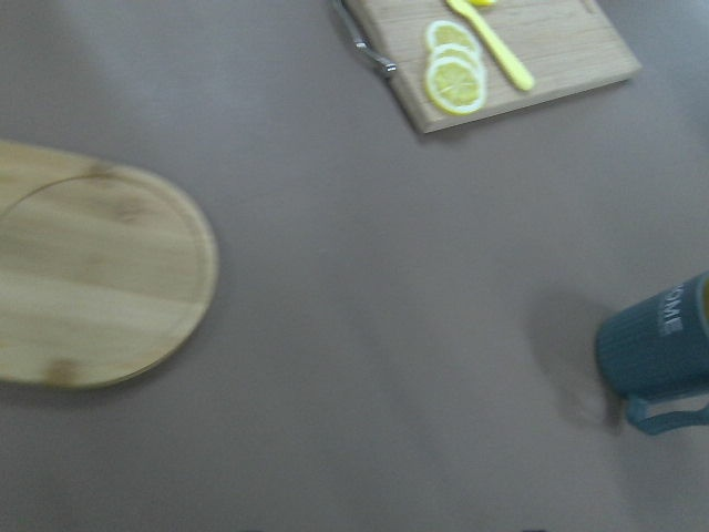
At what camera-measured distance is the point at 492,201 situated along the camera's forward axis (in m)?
0.444

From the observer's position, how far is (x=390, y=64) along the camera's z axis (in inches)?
17.60

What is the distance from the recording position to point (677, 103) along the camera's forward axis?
0.620m

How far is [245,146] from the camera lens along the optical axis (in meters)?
0.379

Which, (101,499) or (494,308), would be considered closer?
(101,499)

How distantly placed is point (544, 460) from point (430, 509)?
0.316 feet

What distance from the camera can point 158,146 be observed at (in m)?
0.355

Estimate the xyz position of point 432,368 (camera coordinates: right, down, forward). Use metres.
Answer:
(0.054, 0.069, 0.359)

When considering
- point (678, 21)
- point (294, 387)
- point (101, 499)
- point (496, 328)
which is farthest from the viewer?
point (678, 21)

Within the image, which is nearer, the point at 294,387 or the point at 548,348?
the point at 294,387

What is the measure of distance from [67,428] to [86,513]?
0.145 feet

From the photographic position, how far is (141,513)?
265mm

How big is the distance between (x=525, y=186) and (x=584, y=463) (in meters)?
0.235

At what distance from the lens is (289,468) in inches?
11.79

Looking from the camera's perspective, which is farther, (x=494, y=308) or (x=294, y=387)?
(x=494, y=308)

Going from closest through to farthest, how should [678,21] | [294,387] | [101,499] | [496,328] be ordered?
[101,499] < [294,387] < [496,328] < [678,21]

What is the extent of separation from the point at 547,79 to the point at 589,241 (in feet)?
0.568

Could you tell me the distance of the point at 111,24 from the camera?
38.0 cm

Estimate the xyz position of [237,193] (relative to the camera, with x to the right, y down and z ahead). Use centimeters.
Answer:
(-8.2, -5.3, 36.1)

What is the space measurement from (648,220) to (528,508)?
1.046 ft

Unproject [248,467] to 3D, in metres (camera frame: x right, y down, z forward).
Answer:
(-0.060, 0.112, 0.292)

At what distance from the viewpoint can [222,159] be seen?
0.368 m

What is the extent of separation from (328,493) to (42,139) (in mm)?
284
